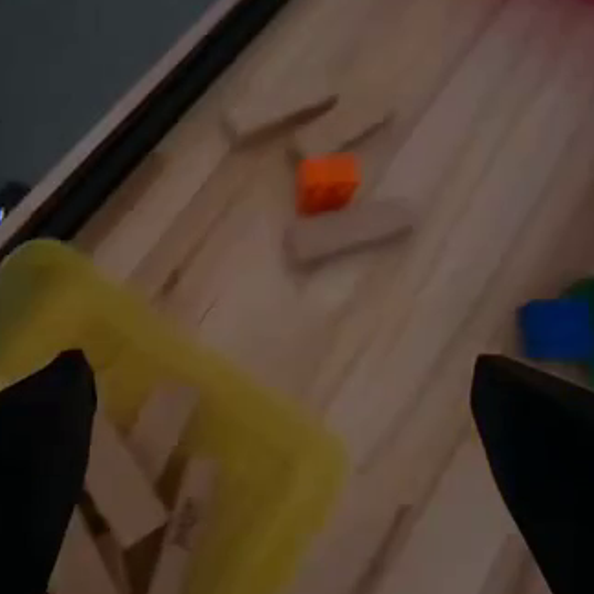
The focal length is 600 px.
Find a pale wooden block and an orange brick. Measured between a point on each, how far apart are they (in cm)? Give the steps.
Pale wooden block: pixel (165, 415), depth ≈ 30.3 cm
Orange brick: pixel (329, 173), depth ≈ 35.0 cm
Gap across the image ≈ 16.0 cm
Depth gap = 35.0 - 30.3 = 4.7 cm
Straight-line distance = √(gap across the image² + depth gap²) = √(16.0² + 4.7²) = 16.7 cm
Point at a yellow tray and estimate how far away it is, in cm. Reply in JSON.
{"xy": [46, 307], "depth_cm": 32.6}
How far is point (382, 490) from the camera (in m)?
0.315
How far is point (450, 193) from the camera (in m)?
0.386
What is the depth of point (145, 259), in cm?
35.5
